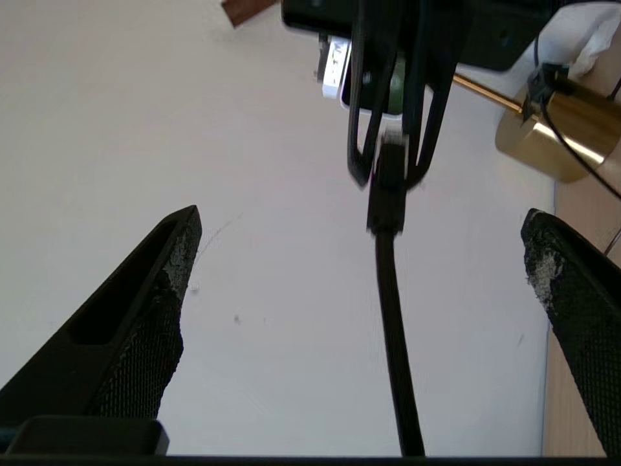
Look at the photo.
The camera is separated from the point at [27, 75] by 43.7 cm.
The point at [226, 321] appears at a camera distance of 39.5 cm.
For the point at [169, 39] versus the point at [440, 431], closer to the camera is the point at [440, 431].
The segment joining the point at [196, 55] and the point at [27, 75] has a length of 17.4 cm.
